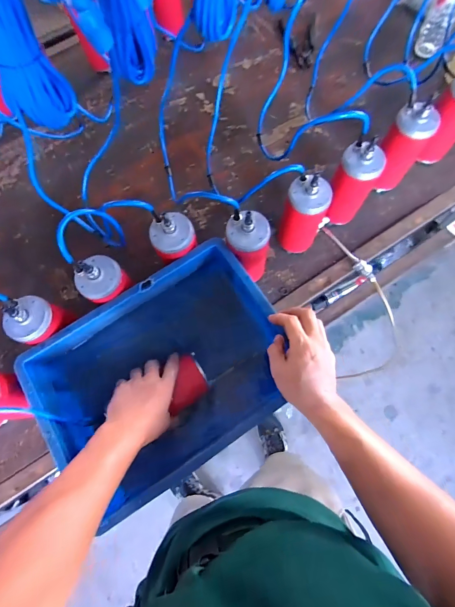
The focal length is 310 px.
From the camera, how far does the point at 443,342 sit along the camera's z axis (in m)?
1.32

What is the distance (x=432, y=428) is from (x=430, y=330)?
409mm

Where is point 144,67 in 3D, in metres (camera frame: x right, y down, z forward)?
(-0.116, -0.331, 0.436)

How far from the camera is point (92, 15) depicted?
0.28 m

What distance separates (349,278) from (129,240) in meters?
0.49

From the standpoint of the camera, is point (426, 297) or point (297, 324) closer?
point (297, 324)

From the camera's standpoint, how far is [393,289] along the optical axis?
4.788ft

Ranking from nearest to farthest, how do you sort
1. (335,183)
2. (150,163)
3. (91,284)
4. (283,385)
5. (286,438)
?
(283,385)
(91,284)
(335,183)
(150,163)
(286,438)

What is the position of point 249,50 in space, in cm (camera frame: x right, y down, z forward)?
(5.9, -67.8, 83.3)

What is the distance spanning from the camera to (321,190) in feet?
1.74

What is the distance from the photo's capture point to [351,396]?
4.253 feet

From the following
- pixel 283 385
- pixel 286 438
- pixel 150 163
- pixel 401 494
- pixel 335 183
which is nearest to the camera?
pixel 401 494

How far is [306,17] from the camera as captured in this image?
0.86 m

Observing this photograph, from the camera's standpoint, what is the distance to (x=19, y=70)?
1.156ft

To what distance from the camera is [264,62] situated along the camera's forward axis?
0.85 metres

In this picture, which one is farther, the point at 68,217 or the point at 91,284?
the point at 91,284

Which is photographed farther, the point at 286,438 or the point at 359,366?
the point at 359,366

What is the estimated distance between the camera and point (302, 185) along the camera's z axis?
53.5 centimetres

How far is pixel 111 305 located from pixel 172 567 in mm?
374

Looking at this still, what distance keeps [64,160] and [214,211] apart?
16.40 inches

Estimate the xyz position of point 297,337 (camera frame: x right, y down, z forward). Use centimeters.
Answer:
(9.8, 4.8, 43.4)

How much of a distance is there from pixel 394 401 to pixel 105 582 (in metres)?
1.33

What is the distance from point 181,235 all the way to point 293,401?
31.6 cm
